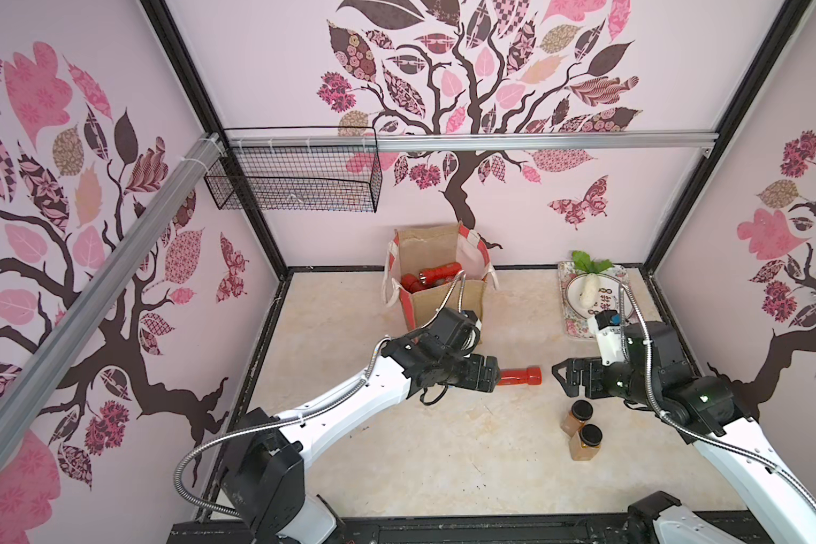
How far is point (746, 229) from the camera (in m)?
0.885
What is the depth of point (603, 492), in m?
0.824
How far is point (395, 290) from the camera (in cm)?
88.0
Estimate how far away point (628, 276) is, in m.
1.200
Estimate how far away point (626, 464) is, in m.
0.858
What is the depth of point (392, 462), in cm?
86.5
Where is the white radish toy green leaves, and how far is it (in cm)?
(592, 269), 119.1 cm
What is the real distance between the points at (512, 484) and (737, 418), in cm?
48.6
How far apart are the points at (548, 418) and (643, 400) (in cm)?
38.1
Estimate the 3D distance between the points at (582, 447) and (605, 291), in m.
0.530
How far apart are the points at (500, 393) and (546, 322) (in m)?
0.263
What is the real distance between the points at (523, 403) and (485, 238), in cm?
53.0
